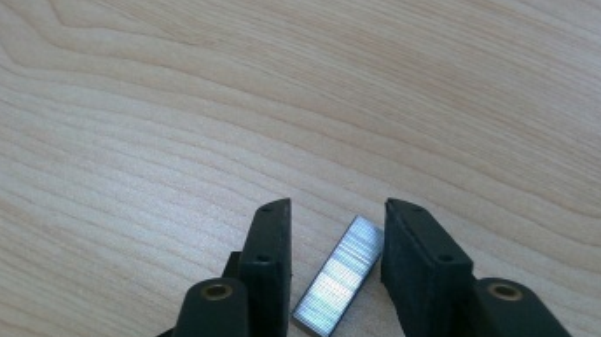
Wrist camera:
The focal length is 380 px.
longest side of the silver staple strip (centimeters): 3.5
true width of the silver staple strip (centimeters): 1.1
